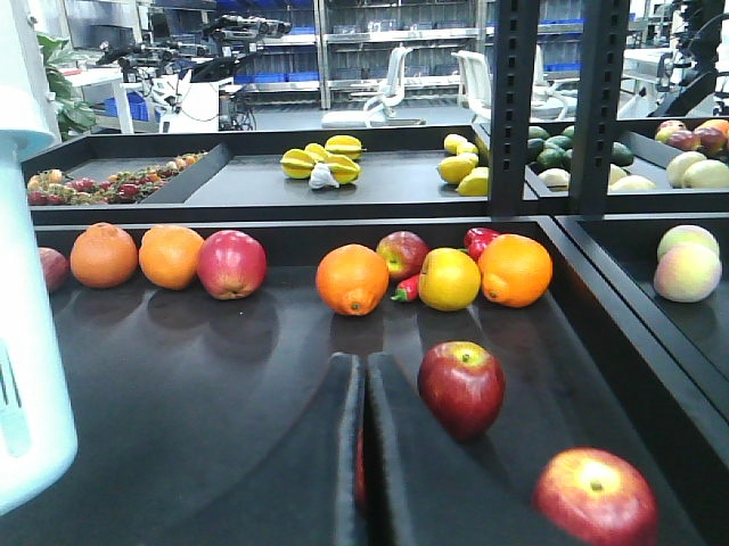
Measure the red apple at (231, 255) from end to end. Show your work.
True span ≈ 9.7 cm
Endpoints: (231, 230), (231, 298)
Span in the image = 298 - 230 = 68 px
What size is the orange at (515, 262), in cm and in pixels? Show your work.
True span ≈ 9.5 cm
Endpoints: (515, 234), (515, 306)
Span in the image = 306 - 234 = 72 px
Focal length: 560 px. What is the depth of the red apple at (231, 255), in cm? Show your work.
Distance from the camera = focal length · true span / span in the image = 560 · 9.7 / 68 = 79.9 cm
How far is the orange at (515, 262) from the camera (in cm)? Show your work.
Distance from the camera = focal length · true span / span in the image = 560 · 9.5 / 72 = 73.9 cm
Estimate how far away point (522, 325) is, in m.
0.683
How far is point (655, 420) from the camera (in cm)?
48.7
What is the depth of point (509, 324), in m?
0.687
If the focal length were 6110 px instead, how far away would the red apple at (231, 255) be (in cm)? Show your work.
Distance from the camera = focal length · true span / span in the image = 6110 · 9.7 / 68 = 871.6 cm
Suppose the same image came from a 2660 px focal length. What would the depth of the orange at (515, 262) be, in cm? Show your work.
Distance from the camera = focal length · true span / span in the image = 2660 · 9.5 / 72 = 351.0 cm
